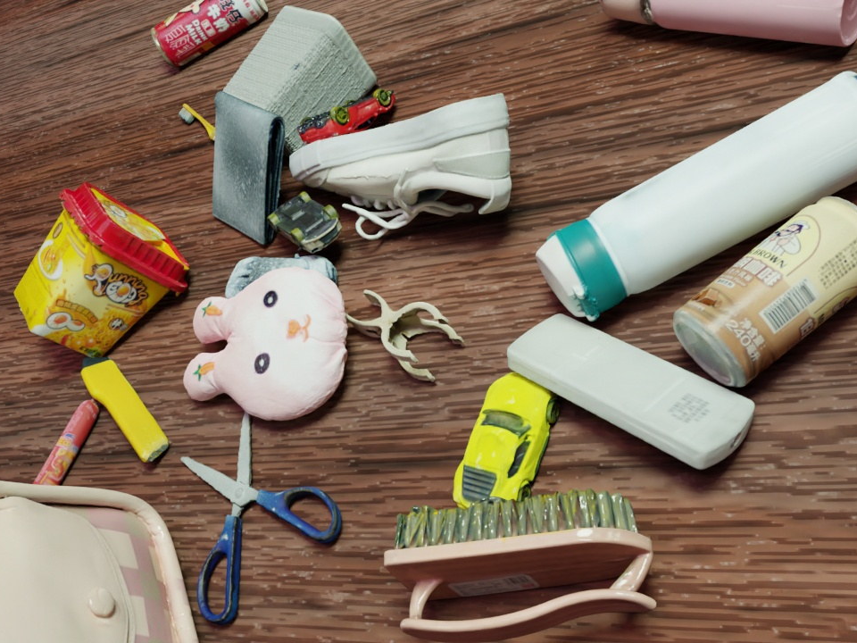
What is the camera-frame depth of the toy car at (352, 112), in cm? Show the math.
Opposite edges: (300, 137), (395, 99)
True size parallel to the image plane ≈ 9.4 cm
Apparent size = √((395 - 300)² + (137 - 99)²) = 102 px
Focal length ≈ 820 px
Depth = focal length × true size / apparent size = 820 × 9.4 / 102 = 75.6 cm
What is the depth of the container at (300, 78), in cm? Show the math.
Opposite edges: (334, 17), (256, 106)
True size parallel to the image plane ≈ 11.5 cm
Apparent size = √((334 - 256)² + (106 - 17)²) = 118 px
Depth = focal length × true size / apparent size = 820 × 11.5 / 118 = 79.9 cm
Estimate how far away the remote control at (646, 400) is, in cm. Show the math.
Opposite edges: (523, 333), (741, 443)
True size parallel to the image plane ≈ 15.1 cm
Apparent size = √((741 - 523)² + (443 - 333)²) = 244 px
Depth = focal length × true size / apparent size = 820 × 15.1 / 244 = 50.7 cm
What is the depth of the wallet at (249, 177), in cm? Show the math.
Opposite edges: (251, 104), (246, 235)
True size parallel to the image plane ≈ 12.1 cm
Apparent size = √((251 - 246)² + (235 - 104)²) = 131 px
Depth = focal length × true size / apparent size = 820 × 12.1 / 131 = 75.7 cm
